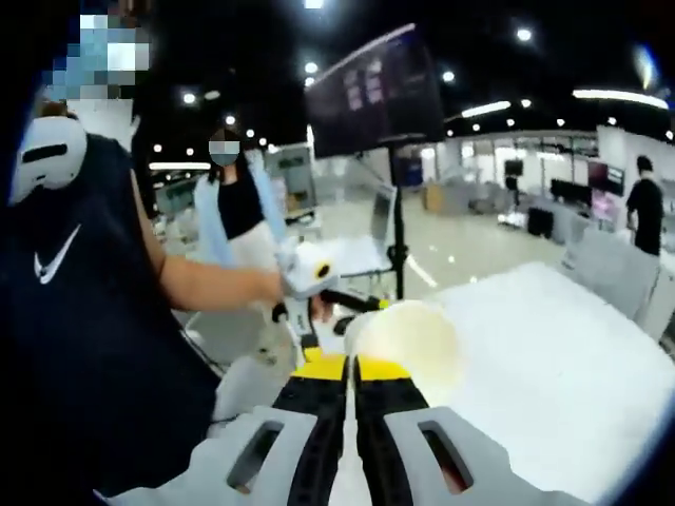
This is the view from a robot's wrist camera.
Q: The point at x=223, y=392 — depth? Roughly is fine. Don't use digits.
A: twenty-nine centimetres
Q: Does the point at x=500, y=122 appear closer to the camera than the point at x=170, y=212 in this picture?
A: yes
Q: Tell me the distance from the camera to the point at x=423, y=167. Roughly is fine. Don't use digits.
A: five hundred sixty centimetres
Q: From where the camera sits, does the point at x=487, y=123 lie nearer than the point at x=341, y=129?
A: no
Q: depth from camera for the point at x=347, y=195
Roughly is fine. Don't use digits.
A: six hundred fifty-nine centimetres
